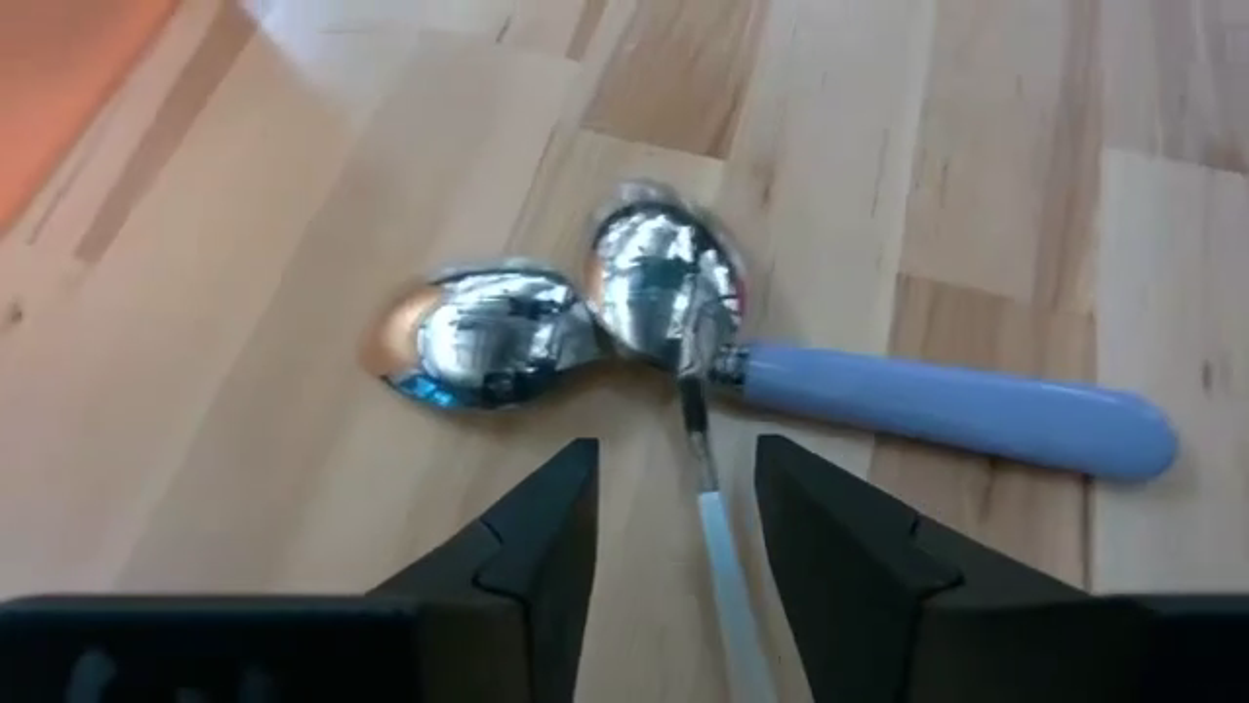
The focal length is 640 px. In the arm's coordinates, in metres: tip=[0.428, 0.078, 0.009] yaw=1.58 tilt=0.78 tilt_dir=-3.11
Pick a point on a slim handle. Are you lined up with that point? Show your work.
Slim handle: pixel (707, 512)
Going straight down, the gripper lands at: (681, 490)
Offset right in the picture ≈ 0.005 m
Offset up in the picture ≈ -0.005 m
Picture right, in the arm's axes = (cos(yaw), sin(yaw)) = (cos(1.58), sin(1.58)) = (-0.009, 1.000)
Picture up, in the arm's axes = (-sin(yaw), cos(yaw)) = (-1.000, -0.009)
Move = offset right * picture right + offset up * picture up = 0.005 * (-0.009, 1.000) + (-0.005) * (-1.000, -0.009) = (0.005, 0.005) m
Goal = tip + move = (0.428, 0.078) + (0.005, 0.005) = (0.433, 0.083) m
Distance to move = sqrt(0.005^2 + 0.005^2) = 0.007 m
Lined up (within 0.02 m)? 0.007 < 0.02, so yes
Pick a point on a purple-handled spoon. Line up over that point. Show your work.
Purple-handled spoon: pixel (937, 391)
Going straight down, the gripper lands at: (681, 490)
Offset right in the picture ≈ 0.050 m
Offset up in the picture ≈ 0.017 m
Picture right, in the arm's axes = (cos(yaw), sin(yaw)) = (cos(1.58), sin(1.58)) = (-0.009, 1.000)
Picture up, in the arm's axes = (-sin(yaw), cos(yaw)) = (-1.000, -0.009)
Move = offset right * picture right + offset up * picture up = 0.050 * (-0.009, 1.000) + 0.017 * (-1.000, -0.009) = (-0.017, 0.050) m
Goal = tip + move = (0.428, 0.078) + (-0.017, 0.050) = (0.411, 0.128) m
Distance to move = sqrt((-0.017)^2 + 0.050^2) = 0.053 m
Lined up already (within 0.02 m)? 0.053 >= 0.02, so no
